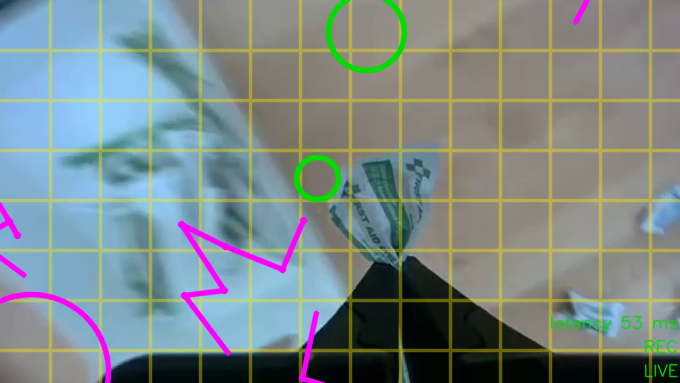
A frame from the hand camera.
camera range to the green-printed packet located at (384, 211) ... 10.1 centimetres
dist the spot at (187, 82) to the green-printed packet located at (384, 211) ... 16.6 centimetres
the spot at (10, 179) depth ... 22.4 centimetres
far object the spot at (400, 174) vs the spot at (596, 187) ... The spot at (596, 187)
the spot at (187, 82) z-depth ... 21.9 centimetres
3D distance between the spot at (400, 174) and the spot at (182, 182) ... 16.8 centimetres
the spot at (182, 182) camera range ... 23.0 centimetres
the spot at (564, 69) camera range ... 23.7 centimetres
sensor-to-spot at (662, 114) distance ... 25.0 centimetres
